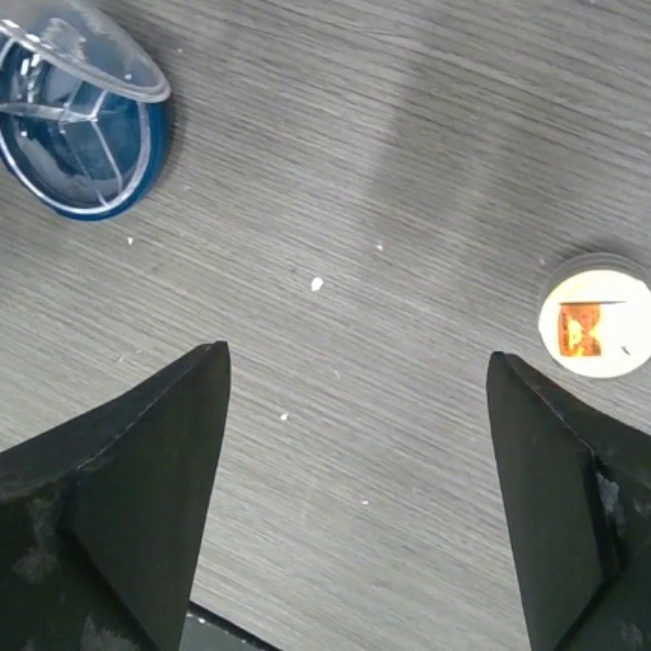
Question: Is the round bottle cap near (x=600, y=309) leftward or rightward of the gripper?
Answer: Right, as far as I can tell.

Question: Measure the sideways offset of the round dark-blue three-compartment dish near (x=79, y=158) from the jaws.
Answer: Close to 10.7 centimetres to the left.

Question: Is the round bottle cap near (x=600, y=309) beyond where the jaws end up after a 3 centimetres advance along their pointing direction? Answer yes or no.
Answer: Yes

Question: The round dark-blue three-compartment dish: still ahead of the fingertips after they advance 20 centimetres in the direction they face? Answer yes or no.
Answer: No

